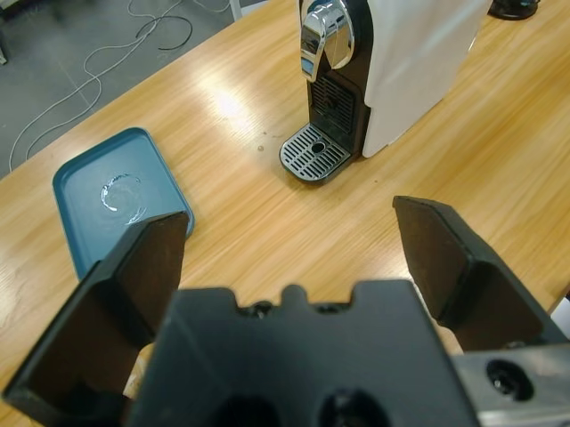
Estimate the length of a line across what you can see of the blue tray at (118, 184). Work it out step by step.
Physical size ≈ 17.4 cm
Edges: (61, 220), (172, 176)
Size in the image = √((172 − 61)² + (220 − 176)²) = 119 px
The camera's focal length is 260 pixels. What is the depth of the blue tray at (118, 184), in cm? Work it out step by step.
Distance from the camera = focal length × physical size / size in the image = 260 × 17.4 / 119 = 38.0 cm
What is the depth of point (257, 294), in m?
0.33
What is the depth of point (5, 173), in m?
1.49
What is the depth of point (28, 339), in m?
0.33
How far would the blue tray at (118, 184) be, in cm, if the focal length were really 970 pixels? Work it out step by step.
Distance from the camera = focal length × physical size / size in the image = 970 × 17.4 / 119 = 141.8 cm
